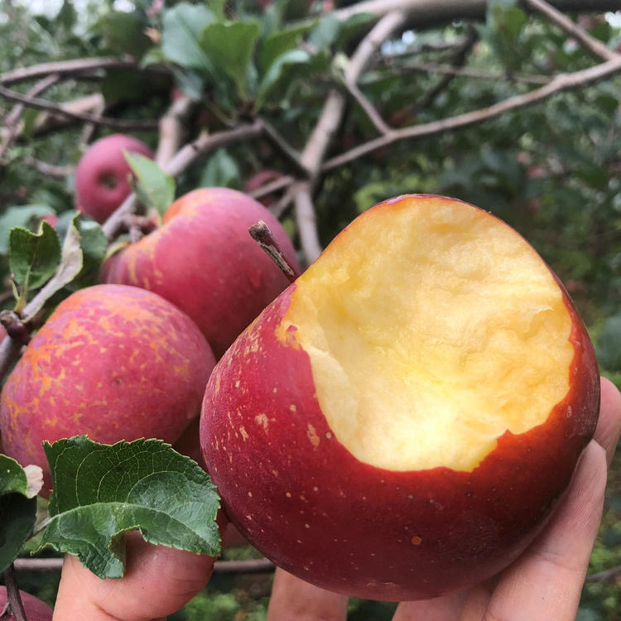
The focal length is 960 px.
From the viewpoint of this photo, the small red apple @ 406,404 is 0.19 m away.
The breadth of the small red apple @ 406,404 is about 0.08 m.
